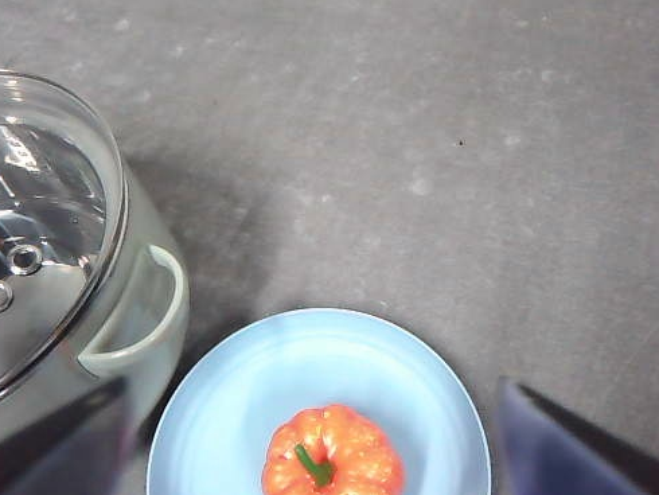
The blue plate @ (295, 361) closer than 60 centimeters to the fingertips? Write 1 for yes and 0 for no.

1

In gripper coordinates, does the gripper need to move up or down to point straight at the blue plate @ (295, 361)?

down

